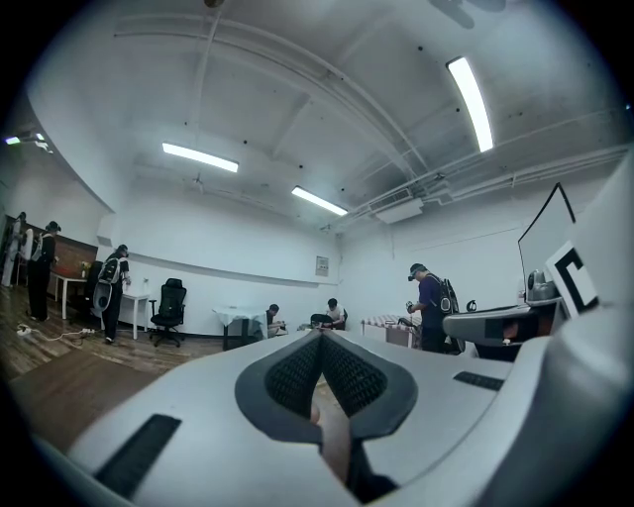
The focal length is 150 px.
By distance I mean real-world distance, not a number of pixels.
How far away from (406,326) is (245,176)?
14.399 feet

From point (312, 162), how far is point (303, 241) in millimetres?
2320

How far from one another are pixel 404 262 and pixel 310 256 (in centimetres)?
265.8

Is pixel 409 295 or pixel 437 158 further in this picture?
pixel 409 295

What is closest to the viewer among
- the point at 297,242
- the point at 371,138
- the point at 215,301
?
the point at 371,138

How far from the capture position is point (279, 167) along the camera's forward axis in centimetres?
286.9

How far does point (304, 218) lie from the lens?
174.40 inches

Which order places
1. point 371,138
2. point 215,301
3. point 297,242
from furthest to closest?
1. point 297,242
2. point 215,301
3. point 371,138

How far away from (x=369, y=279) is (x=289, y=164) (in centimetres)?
355.4

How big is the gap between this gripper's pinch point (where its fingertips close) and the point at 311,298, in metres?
4.52

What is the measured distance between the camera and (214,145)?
2.16 meters

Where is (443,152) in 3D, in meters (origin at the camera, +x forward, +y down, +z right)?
(2.082, -1.999, 2.390)

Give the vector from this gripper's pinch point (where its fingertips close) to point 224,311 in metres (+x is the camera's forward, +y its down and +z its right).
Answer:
(2.343, 1.021, -1.812)

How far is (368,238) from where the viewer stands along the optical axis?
14.598ft

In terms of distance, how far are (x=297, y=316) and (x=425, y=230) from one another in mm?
4026

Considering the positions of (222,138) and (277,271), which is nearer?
(222,138)

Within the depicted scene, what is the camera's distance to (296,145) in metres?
2.40

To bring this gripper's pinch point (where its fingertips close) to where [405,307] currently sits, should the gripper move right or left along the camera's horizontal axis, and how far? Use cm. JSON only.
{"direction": "right", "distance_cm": 199.8}

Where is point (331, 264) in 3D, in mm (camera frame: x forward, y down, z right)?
(5017, 348, 376)

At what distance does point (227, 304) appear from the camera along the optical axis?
311.4 centimetres

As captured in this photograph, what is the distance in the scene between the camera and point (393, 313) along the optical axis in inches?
131.55

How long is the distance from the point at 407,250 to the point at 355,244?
5.813 feet

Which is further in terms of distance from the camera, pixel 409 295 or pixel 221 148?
pixel 409 295

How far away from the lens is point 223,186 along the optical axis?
3.09 meters

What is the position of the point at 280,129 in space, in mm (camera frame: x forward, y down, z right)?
(2070, -2133, -667)

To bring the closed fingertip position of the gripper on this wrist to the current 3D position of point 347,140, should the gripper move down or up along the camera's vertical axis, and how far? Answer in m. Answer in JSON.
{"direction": "up", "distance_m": 2.078}

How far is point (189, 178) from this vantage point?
2.68m
